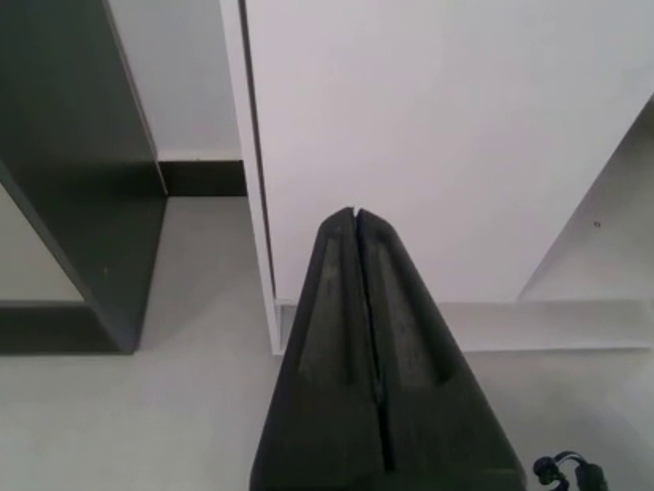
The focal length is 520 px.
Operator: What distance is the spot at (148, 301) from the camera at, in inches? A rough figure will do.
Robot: About 26 in.
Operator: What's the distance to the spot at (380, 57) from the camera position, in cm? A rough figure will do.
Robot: About 28 cm.
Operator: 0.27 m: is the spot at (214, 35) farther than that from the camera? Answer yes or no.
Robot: Yes.
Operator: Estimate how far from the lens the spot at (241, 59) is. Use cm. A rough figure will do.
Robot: About 28 cm.
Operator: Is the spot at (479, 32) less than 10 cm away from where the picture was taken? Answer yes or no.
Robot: No.
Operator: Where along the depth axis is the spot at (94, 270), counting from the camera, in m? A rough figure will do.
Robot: About 0.49 m.
